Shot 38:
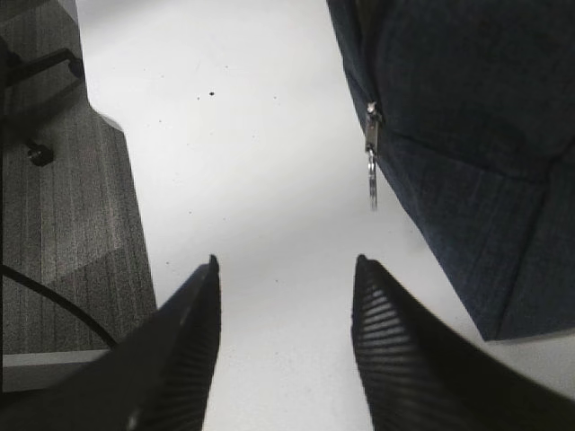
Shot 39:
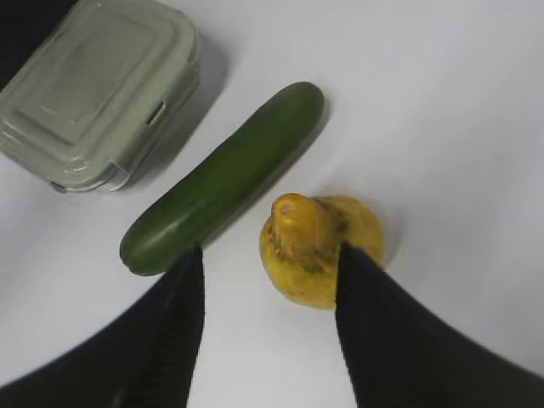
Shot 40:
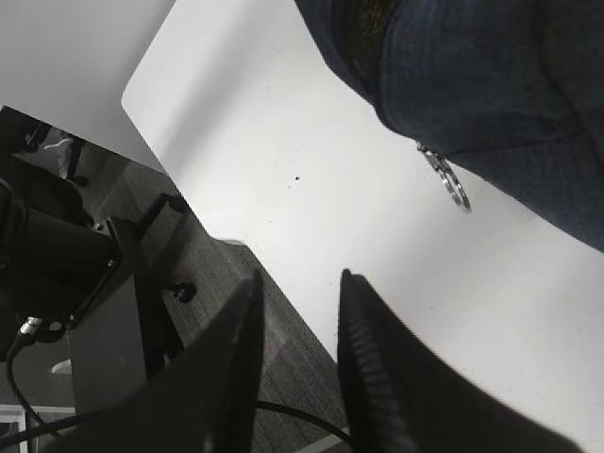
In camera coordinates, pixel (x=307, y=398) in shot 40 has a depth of one hundred twenty-eight centimetres.
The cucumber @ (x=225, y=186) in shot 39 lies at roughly twenty-six centimetres from the camera.
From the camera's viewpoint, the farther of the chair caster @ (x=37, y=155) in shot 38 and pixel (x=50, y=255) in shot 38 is the chair caster @ (x=37, y=155) in shot 38.
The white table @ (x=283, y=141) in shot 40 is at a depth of forty-two centimetres.
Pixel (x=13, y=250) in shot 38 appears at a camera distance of one hundred forty-three centimetres.
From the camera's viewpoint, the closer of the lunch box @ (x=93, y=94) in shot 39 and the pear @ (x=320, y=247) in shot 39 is the pear.
